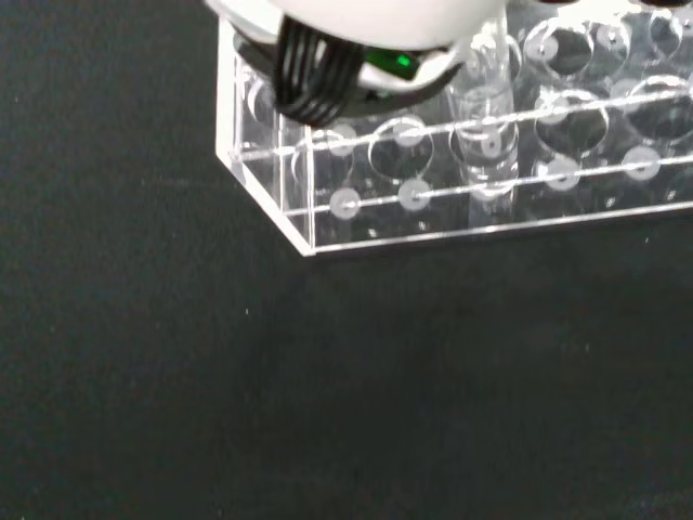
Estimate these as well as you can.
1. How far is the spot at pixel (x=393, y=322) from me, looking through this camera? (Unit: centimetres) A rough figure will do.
In camera coordinates, the spot at pixel (x=393, y=322) has a depth of 21 cm.
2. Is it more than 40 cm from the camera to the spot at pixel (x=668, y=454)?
no
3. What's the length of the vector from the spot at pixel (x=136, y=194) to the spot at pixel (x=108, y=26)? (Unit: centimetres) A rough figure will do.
The real-world distance between the spot at pixel (x=136, y=194) and the spot at pixel (x=108, y=26) is approximately 8 cm.
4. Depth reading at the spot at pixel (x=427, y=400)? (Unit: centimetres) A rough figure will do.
From the viewpoint of this photo, the spot at pixel (x=427, y=400) is 20 cm away.
